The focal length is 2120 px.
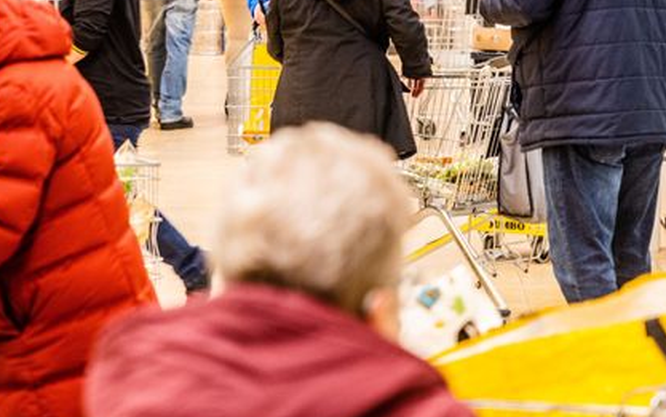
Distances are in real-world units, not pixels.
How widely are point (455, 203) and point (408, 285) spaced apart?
15.4ft

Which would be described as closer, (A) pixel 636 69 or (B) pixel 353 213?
(B) pixel 353 213

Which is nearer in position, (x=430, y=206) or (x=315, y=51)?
(x=430, y=206)

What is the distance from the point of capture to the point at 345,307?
215cm

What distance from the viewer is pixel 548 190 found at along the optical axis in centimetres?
693

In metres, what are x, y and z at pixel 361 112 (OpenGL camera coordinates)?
(0.10, 0.34, -7.55)

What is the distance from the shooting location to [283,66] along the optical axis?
7.74 metres

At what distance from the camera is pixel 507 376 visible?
3.12 meters

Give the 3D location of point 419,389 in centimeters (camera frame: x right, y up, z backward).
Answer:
(9, -18, -210)

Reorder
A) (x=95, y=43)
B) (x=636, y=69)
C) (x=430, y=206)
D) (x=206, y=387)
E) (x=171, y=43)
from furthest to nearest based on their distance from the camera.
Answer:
(x=171, y=43)
(x=95, y=43)
(x=636, y=69)
(x=430, y=206)
(x=206, y=387)

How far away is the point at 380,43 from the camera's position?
7642 mm

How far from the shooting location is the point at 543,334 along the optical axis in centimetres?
312

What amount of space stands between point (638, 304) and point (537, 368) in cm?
23

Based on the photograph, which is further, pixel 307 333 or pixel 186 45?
pixel 186 45

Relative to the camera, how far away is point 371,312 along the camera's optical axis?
2.18 m

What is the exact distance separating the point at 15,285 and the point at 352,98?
3337 mm

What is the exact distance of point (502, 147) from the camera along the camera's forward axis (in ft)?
27.8

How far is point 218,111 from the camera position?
16043 millimetres

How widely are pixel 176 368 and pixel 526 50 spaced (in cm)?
495

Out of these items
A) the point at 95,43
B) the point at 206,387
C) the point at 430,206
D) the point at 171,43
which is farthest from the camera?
the point at 171,43

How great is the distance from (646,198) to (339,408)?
199 inches

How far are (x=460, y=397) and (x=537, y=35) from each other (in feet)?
12.8

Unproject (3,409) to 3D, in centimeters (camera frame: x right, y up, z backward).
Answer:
(-68, -42, -438)
